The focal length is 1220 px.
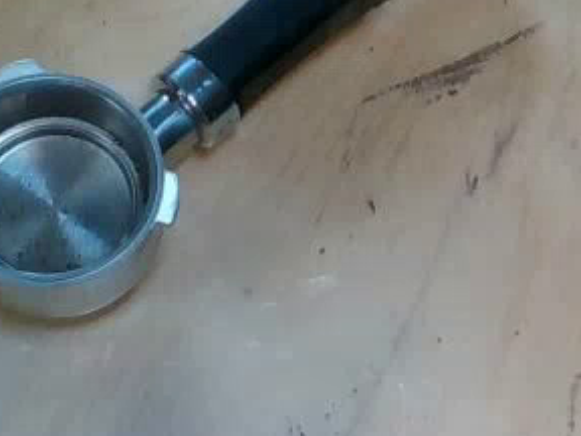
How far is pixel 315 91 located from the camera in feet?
1.208

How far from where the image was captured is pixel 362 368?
33.4 cm

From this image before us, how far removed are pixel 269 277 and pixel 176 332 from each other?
3.1 centimetres

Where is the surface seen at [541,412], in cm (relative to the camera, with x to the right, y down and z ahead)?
(6.8, 5.3, 33.6)

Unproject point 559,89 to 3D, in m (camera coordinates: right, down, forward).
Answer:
(0.080, -0.038, 0.380)

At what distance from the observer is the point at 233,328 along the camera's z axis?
334 millimetres

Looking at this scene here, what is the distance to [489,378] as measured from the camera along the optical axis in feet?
1.110

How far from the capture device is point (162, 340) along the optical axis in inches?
12.98

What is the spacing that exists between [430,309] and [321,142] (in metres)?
0.059

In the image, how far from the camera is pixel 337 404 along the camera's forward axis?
1.079 feet

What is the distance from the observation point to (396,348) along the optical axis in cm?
33.8

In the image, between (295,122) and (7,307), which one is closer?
(7,307)

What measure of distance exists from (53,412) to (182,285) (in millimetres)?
50

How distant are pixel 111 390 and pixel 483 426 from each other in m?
0.100

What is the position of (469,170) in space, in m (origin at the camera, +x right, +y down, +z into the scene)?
(0.052, -0.014, 0.364)

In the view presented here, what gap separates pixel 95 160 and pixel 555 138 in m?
0.137

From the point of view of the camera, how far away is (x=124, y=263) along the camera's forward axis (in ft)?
1.025

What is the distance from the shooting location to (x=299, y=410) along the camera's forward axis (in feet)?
1.072

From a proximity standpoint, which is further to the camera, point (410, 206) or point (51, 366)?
point (410, 206)

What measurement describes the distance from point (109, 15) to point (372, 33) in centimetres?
8.0
